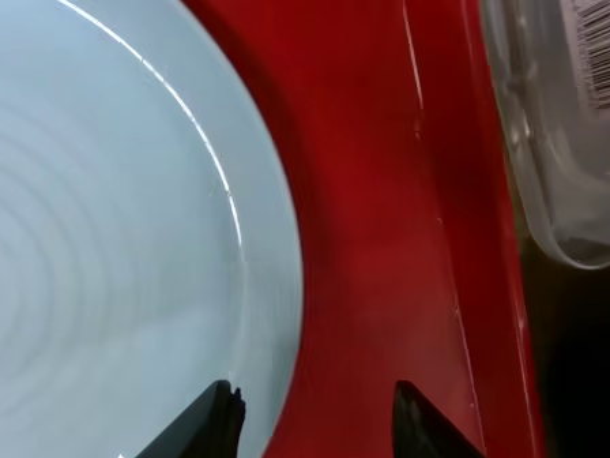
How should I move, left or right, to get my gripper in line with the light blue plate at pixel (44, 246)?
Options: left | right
left
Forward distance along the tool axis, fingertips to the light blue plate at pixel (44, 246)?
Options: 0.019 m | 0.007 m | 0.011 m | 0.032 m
0.032 m
